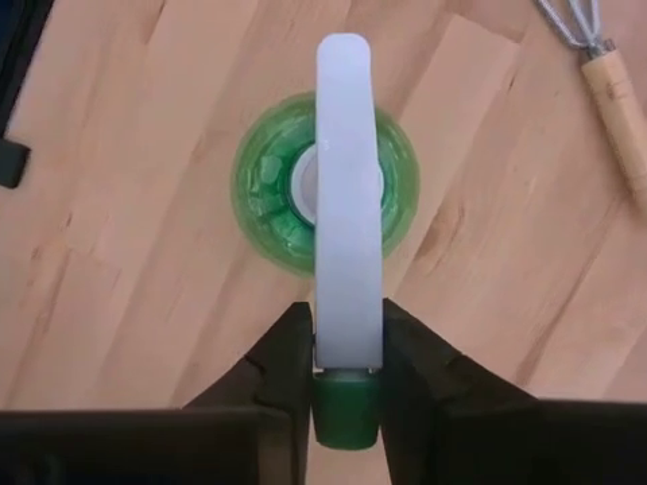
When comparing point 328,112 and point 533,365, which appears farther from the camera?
point 533,365

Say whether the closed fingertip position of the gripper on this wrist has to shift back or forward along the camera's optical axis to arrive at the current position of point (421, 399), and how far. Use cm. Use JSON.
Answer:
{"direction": "back", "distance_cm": 4.0}

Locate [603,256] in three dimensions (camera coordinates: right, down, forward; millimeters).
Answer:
(159, 8, 257)

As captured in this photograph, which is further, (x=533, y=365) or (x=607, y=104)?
(x=533, y=365)

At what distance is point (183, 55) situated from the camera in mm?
238

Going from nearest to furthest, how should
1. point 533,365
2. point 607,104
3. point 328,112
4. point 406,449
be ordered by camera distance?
point 406,449 → point 328,112 → point 607,104 → point 533,365

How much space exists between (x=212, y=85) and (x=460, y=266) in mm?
174

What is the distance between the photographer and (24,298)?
0.247m

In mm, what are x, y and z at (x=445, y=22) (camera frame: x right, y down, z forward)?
(66, -120, 241)

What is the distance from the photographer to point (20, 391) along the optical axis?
253 mm

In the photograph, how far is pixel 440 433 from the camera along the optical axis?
0.063 m

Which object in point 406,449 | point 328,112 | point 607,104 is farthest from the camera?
point 607,104

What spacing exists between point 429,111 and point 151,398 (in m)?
0.233

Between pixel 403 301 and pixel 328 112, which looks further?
pixel 403 301

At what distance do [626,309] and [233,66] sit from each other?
0.264 m

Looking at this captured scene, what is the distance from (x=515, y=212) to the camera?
0.253 metres

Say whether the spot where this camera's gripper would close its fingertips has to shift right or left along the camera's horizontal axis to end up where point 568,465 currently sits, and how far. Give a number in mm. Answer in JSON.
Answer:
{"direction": "right", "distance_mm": 18}

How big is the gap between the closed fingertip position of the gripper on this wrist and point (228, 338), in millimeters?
161

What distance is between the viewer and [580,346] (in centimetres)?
26.3

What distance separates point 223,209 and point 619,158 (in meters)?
0.219

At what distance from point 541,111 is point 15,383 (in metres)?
0.346

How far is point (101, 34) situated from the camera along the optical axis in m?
0.235

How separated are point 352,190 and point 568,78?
207 mm

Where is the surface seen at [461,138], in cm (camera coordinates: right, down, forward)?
(7.6, -5.8, 24.7)

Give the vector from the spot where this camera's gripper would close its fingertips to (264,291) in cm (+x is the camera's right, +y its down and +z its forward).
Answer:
(-3.8, 1.0, 14.3)

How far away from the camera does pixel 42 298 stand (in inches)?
9.76

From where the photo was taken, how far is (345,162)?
4.11 inches
